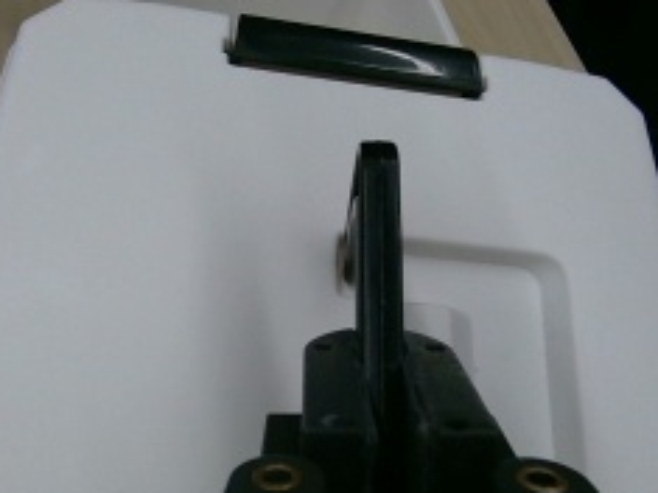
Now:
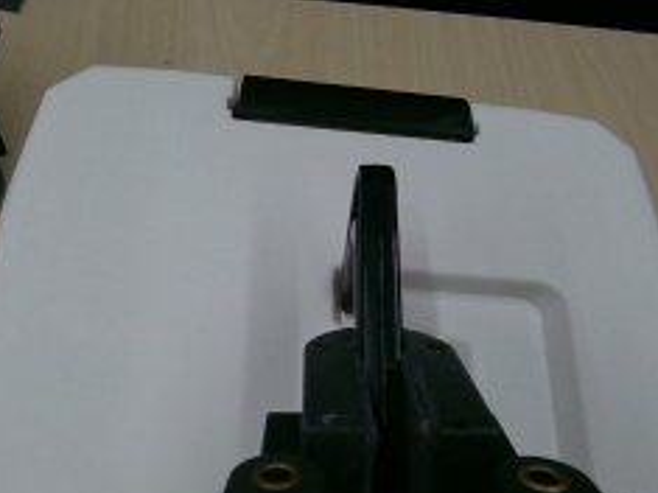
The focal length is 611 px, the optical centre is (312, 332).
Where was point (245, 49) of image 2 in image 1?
out of view
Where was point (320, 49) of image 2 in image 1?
out of view
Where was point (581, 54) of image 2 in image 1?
out of view
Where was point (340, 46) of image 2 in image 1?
out of view
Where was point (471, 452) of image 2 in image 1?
on the gripper
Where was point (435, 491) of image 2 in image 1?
on the gripper
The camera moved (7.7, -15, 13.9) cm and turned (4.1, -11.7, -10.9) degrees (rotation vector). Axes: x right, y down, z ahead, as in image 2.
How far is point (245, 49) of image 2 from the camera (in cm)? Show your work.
In image 1: out of view, so can't triangulate
Depth by eye ~ 39.9 cm
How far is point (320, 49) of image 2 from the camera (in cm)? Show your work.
In image 1: out of view, so can't triangulate
Depth by eye ~ 40.9 cm
